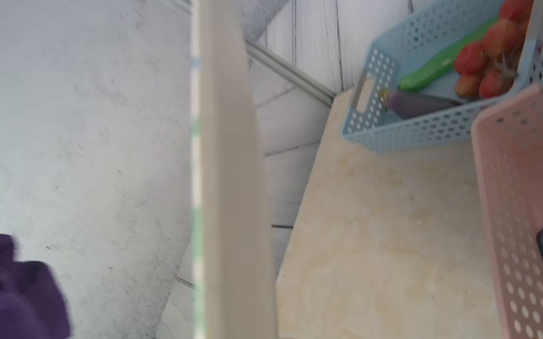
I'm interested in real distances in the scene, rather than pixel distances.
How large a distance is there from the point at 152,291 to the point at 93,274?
120 mm

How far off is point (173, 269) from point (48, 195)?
27.5 centimetres

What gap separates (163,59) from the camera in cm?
66.8

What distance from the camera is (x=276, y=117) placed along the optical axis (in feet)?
2.577

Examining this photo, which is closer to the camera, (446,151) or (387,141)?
(446,151)

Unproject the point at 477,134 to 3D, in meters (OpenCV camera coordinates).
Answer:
(0.220, -0.035, 0.351)

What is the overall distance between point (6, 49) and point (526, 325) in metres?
0.800

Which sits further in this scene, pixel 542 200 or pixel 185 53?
pixel 185 53

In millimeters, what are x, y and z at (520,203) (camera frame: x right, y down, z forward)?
(260, 34, 344)

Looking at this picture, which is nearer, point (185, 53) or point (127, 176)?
point (127, 176)

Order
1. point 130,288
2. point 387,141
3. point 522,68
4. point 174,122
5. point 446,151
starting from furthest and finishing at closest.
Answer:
point 174,122 > point 130,288 > point 387,141 > point 446,151 > point 522,68

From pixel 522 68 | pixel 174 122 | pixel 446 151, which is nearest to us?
pixel 522 68

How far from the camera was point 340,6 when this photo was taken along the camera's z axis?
60.6cm

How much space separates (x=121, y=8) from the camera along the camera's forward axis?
632 mm

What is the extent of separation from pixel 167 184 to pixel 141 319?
0.852 feet

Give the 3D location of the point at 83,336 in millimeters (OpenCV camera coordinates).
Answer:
(-356, 294, 558)

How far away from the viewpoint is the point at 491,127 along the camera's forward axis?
350 millimetres

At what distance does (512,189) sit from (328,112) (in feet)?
1.755

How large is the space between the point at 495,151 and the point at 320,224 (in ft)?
1.164

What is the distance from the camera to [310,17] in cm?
65.4

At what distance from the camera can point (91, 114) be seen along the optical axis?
1.931ft

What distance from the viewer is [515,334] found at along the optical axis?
26.0cm

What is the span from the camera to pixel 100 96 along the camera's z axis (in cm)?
60.0
